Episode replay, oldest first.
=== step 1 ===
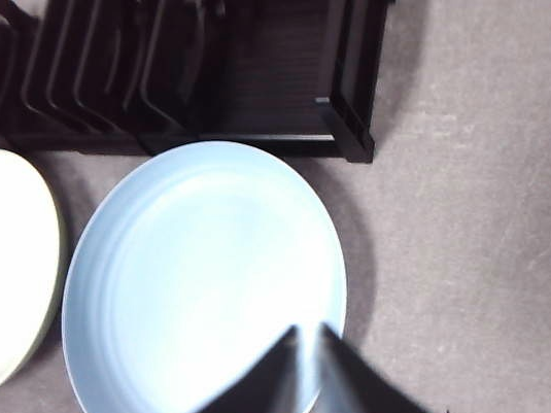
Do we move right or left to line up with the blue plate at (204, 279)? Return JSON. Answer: {"answer": "left"}
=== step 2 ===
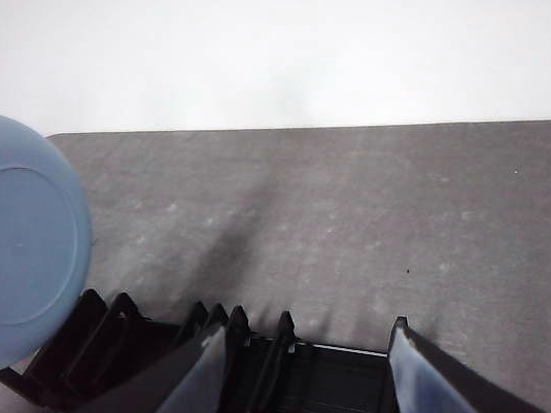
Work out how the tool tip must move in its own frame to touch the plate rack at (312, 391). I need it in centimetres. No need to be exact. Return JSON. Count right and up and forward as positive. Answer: {"right_cm": 0, "up_cm": -22, "forward_cm": 25}
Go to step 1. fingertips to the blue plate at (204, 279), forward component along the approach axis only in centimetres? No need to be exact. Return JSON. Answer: {"answer_cm": 17}
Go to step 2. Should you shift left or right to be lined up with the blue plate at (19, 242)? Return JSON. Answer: {"answer": "left"}
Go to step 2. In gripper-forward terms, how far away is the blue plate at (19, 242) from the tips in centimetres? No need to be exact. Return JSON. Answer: {"answer_cm": 21}
